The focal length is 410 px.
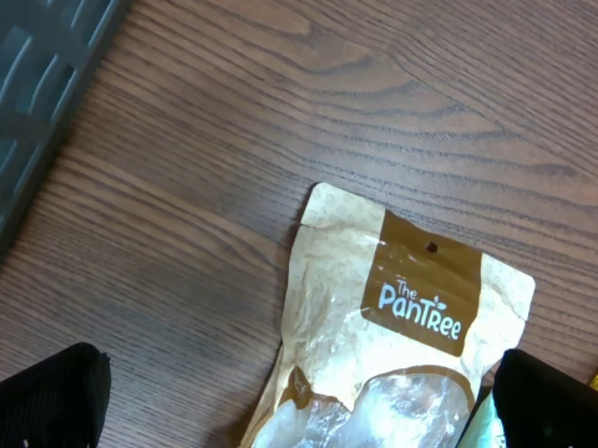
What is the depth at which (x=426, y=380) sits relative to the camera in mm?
221

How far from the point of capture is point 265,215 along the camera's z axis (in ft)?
0.771

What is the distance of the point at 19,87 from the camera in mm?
159

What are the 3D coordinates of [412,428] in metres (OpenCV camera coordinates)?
(0.064, 0.114, 0.224)

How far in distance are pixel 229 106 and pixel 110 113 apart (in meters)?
0.066

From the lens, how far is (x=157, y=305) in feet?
0.764

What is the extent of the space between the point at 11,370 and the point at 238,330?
0.131 metres

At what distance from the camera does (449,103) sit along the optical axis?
24.0 cm

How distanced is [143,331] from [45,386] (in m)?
0.167

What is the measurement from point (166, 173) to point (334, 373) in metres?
0.142

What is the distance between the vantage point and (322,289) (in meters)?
0.210

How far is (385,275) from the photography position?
215 mm

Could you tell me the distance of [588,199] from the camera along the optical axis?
255 millimetres

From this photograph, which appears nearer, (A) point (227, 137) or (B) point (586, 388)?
(B) point (586, 388)

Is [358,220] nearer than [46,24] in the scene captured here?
No

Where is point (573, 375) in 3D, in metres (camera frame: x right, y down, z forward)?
(0.181, 0.100, 0.264)

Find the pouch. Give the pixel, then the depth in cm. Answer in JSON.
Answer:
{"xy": [420, 310], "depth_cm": 21.6}

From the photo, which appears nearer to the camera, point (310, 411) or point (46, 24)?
point (46, 24)
